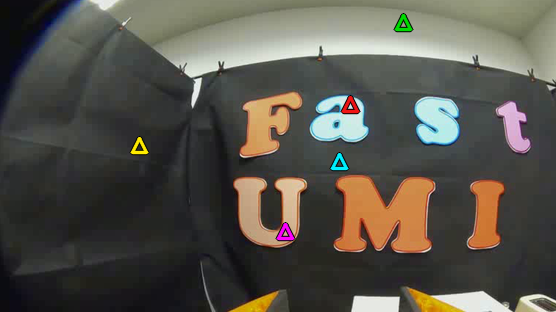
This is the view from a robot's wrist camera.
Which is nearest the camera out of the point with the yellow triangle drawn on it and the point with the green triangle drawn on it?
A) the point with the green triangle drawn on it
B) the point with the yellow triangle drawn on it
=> B
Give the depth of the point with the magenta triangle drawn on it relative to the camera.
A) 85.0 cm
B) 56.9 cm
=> A
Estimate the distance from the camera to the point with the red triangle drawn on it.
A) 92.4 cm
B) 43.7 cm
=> A
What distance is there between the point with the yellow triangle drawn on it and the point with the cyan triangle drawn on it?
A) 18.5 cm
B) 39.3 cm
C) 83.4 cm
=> C
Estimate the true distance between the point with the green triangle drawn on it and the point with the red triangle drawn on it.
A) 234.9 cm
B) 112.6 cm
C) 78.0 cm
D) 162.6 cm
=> C
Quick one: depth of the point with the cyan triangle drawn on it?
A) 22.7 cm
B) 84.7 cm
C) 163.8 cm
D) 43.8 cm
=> B
